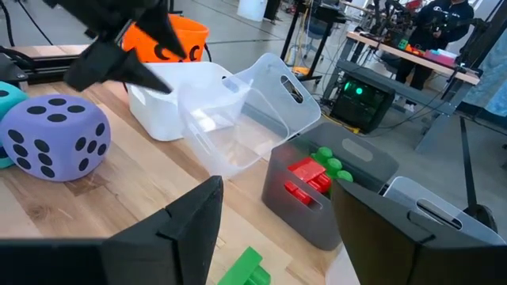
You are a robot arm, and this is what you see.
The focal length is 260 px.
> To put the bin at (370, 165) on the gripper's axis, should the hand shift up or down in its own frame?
down
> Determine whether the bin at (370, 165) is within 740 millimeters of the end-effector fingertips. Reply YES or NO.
YES
